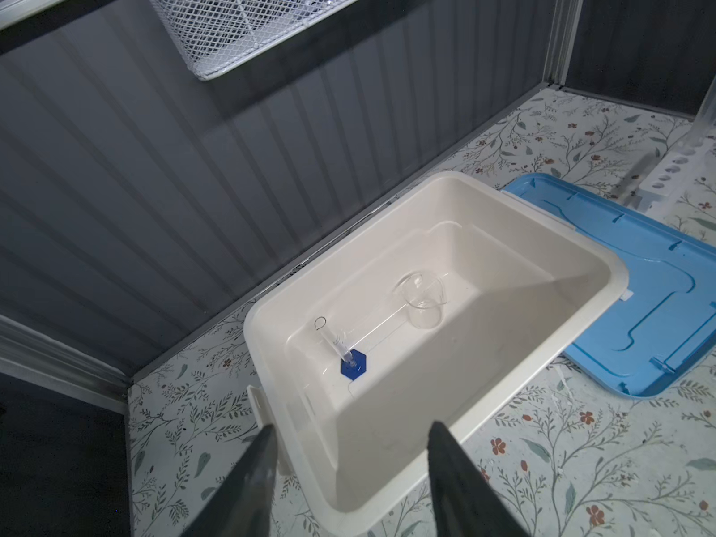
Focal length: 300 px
If the camera panned right, would the white tub at [534, 280]'s distance from the centre of the view grow?
no
If you counted objects on each side of the photo's vertical midline, which side's count, left or right, would include the white tub at [534, 280]?
right
